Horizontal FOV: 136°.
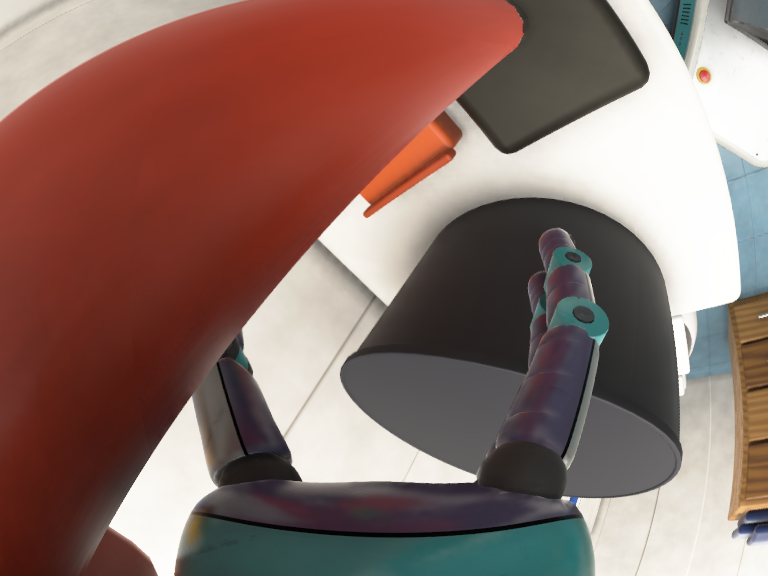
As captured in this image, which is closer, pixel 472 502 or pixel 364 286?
pixel 472 502

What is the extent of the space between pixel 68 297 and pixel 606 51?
0.31 meters

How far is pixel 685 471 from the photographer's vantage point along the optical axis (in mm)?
1017

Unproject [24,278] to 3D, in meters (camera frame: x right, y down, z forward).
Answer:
(-0.026, -0.001, 0.013)

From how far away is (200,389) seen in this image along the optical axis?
0.07m

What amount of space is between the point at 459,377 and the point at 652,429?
0.16 metres

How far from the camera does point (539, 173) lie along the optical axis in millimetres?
320

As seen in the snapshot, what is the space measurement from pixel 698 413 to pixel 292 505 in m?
2.31

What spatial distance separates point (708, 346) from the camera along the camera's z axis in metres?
1.13

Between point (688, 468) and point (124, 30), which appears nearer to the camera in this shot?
point (124, 30)

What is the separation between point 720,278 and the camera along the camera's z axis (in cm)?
25.4

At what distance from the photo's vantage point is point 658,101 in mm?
188

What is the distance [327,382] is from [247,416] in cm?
56.8

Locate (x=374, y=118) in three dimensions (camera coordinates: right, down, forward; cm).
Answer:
(-0.1, -2.6, 4.4)

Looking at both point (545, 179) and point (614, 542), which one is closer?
point (545, 179)

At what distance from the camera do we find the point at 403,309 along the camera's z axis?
0.32m

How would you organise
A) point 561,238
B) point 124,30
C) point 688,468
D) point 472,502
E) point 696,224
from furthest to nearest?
1. point 688,468
2. point 124,30
3. point 696,224
4. point 561,238
5. point 472,502

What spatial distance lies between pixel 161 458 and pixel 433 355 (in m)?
0.49

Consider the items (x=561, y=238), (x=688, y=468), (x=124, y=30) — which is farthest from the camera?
(x=688, y=468)

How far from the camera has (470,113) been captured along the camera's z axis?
27.1 centimetres

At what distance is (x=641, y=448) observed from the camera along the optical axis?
0.19m

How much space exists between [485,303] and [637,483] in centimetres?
31.0

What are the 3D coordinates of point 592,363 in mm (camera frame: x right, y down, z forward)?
(45, 16, 58)
